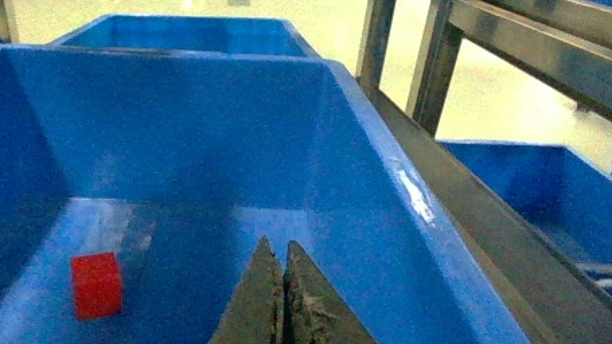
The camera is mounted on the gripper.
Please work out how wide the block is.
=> The block: about 3.7 cm.
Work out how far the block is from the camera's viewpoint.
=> Estimated at 41.1 cm.
